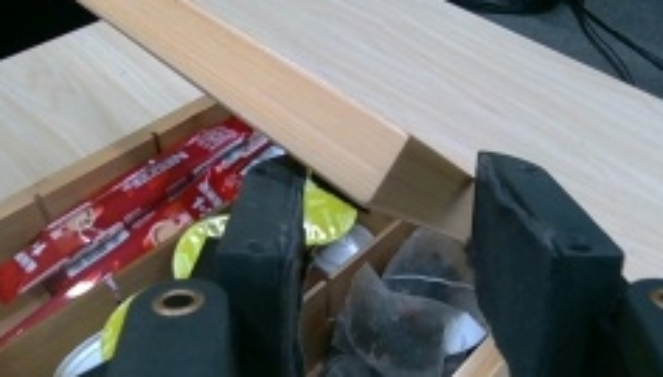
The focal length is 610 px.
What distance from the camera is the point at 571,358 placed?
76mm

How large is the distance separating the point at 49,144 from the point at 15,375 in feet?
0.740

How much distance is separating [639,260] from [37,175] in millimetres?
402

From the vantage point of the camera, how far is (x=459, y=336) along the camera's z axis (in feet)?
0.904

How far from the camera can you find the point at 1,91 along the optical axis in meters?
0.489

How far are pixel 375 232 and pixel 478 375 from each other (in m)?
0.116

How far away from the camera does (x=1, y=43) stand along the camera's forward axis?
93.2 cm

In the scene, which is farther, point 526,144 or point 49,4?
point 49,4

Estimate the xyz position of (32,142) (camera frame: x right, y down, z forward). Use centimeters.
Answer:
(-22.0, -3.4, 44.8)

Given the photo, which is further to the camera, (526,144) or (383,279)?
(526,144)

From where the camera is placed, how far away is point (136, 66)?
515 mm

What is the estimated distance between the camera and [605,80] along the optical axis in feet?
1.697

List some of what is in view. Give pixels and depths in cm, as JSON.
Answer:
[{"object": "lid", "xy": [304, 111], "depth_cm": 9.2}]

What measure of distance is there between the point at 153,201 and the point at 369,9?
1.177 feet

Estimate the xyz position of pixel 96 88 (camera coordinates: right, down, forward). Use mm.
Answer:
(-190, -81, 493)

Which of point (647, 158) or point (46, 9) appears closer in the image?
point (647, 158)

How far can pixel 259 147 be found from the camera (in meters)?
0.339

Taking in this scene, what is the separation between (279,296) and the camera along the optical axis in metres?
0.074
